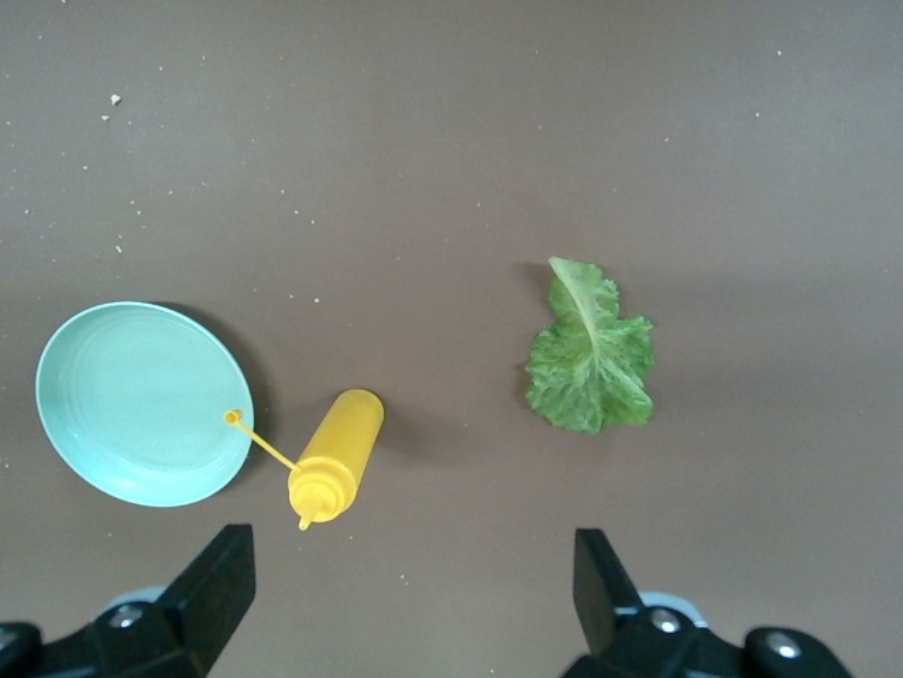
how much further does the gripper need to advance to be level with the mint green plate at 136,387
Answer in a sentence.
In the pointing direction, the distance still to close between the jaws and the mint green plate at 136,387 is 34.6 centimetres.

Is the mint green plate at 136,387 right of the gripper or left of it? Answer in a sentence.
Aligning the TCP with the mint green plate at 136,387 requires a shift to the left.

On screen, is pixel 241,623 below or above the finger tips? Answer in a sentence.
Pixel 241,623 appears below the finger tips in the frame.

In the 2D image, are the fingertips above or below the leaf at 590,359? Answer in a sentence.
In the 2D image, the fingertips are below the leaf at 590,359.

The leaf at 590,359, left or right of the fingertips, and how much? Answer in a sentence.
Seen from the wrist camera, the leaf at 590,359 is offset from the fingertips by 13.0 centimetres to the right.

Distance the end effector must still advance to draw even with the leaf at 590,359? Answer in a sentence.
Counting only the direction the gripper points, the leaf at 590,359 is ahead of the jaw tips by 30.8 centimetres.

